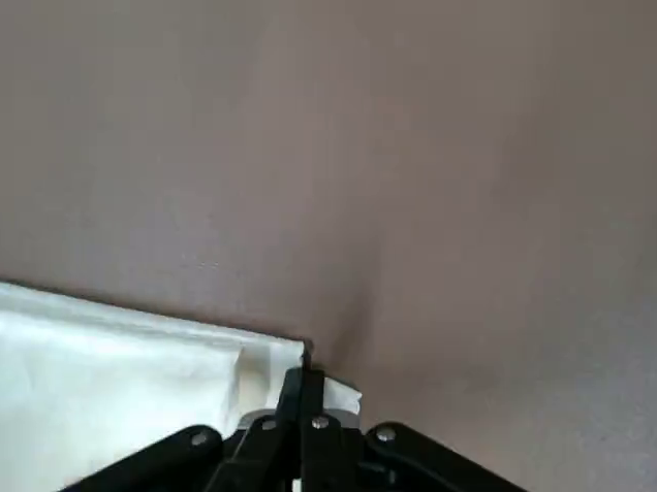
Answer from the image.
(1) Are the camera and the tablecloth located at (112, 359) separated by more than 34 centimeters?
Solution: No
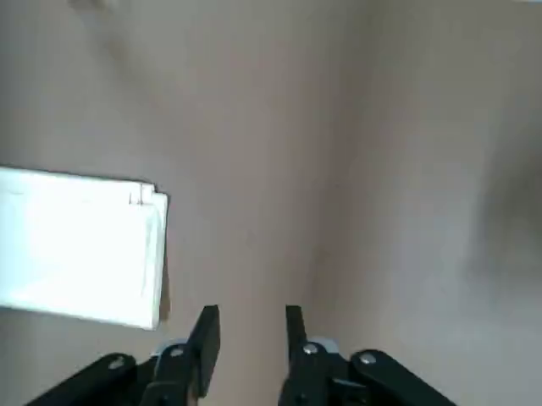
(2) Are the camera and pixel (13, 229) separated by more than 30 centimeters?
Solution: Yes
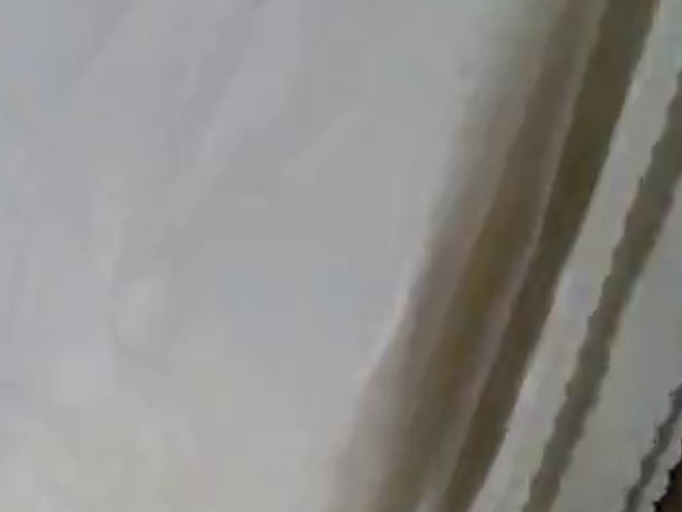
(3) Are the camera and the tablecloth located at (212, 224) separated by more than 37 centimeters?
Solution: No
